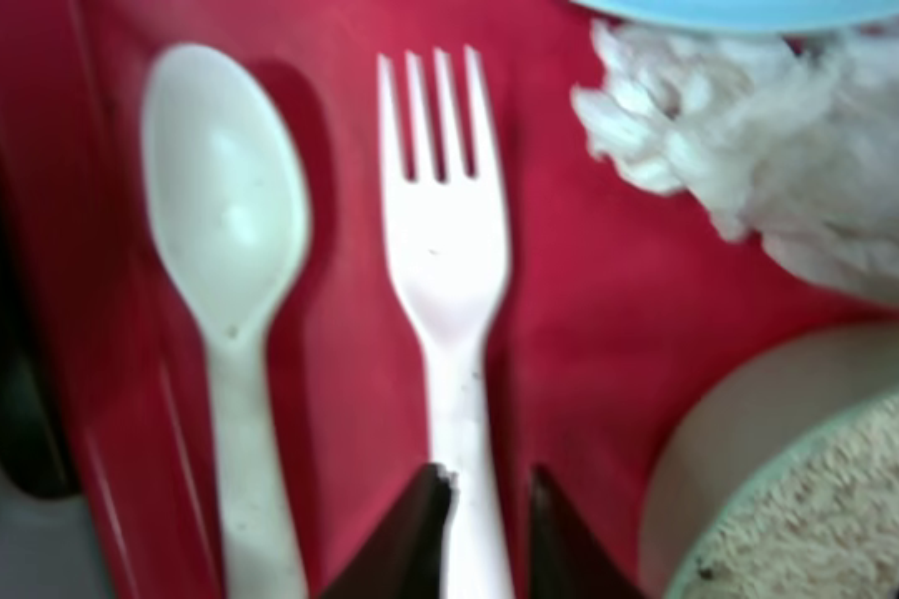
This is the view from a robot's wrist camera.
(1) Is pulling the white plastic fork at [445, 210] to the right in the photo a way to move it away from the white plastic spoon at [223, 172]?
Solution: Yes
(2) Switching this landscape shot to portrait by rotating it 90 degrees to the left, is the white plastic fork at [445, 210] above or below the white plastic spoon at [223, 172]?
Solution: Above
